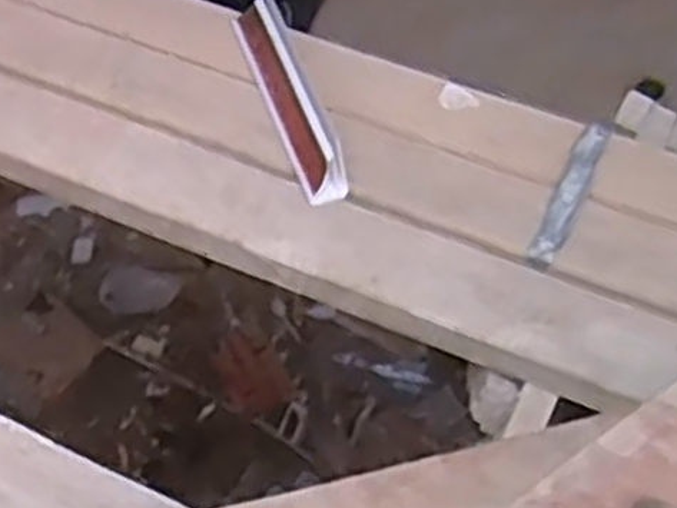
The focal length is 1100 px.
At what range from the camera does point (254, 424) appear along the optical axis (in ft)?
8.201

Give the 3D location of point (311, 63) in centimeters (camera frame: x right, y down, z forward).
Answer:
(-3.5, -24.4, 142.0)

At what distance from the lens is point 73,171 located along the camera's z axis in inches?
54.86

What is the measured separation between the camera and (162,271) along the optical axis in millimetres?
2631

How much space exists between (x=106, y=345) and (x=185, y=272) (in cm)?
25.7

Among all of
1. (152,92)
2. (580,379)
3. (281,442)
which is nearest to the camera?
(580,379)

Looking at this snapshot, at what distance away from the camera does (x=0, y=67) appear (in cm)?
142.9

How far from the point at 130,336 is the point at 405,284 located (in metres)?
1.426

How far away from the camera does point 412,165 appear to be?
137.4cm

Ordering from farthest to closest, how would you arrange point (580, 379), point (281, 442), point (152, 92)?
point (281, 442) → point (152, 92) → point (580, 379)

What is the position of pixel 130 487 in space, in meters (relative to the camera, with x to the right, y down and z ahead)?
(-0.168, 0.190, 0.880)

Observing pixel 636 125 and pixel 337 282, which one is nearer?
pixel 337 282

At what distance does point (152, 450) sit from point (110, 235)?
55.0 centimetres

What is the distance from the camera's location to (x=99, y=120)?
1.404 m

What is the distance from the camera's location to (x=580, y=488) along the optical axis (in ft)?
2.168

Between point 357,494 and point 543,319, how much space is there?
463mm

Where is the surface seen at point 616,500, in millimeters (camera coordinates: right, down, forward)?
(162, 144, 656)

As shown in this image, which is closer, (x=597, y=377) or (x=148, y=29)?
(x=597, y=377)

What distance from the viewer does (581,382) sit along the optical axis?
1.262 metres

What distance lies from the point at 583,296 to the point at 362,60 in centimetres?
41.1

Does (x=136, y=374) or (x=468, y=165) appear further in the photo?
(x=136, y=374)

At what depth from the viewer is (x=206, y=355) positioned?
2.583 m

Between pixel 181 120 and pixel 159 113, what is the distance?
0.107ft
